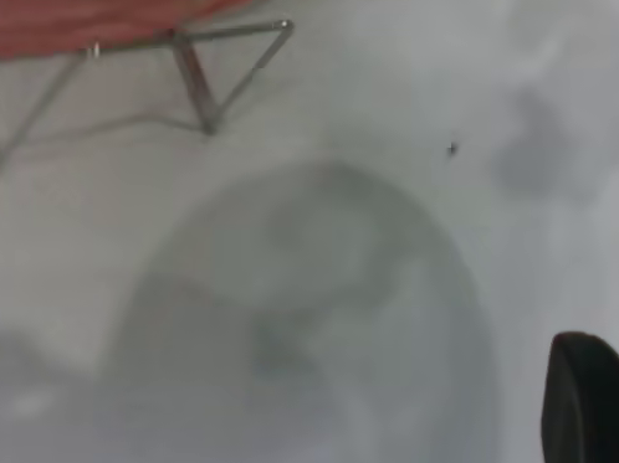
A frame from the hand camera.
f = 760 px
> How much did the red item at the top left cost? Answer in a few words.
Can't tell from the photo
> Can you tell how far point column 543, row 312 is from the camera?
approximately 275 mm
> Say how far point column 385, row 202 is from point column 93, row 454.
approximately 118 mm
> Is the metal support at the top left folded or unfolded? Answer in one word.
Unfolded
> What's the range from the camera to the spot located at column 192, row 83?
approximately 234 mm
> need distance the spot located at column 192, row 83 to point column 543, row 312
approximately 148 mm
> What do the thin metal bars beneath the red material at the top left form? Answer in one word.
Frame
